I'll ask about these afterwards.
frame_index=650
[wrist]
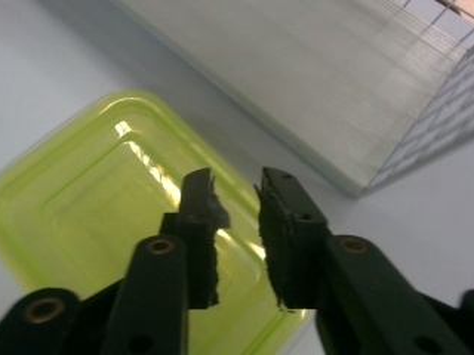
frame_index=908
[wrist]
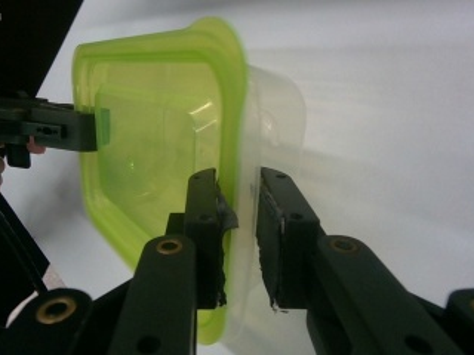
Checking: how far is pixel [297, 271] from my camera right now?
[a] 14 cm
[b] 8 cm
b
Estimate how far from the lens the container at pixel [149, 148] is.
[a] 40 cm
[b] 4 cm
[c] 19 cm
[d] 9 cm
c
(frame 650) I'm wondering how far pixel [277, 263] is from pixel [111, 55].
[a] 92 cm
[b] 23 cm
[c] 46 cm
b
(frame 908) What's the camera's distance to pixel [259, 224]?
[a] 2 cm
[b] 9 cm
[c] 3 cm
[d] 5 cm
b
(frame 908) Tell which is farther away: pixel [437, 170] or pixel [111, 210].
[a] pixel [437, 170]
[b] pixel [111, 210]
b
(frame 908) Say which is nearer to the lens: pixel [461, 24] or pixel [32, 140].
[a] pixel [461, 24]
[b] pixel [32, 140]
a
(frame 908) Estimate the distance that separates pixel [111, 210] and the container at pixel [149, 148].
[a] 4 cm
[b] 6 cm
b
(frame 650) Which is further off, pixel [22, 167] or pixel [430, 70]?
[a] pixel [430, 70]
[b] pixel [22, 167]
a
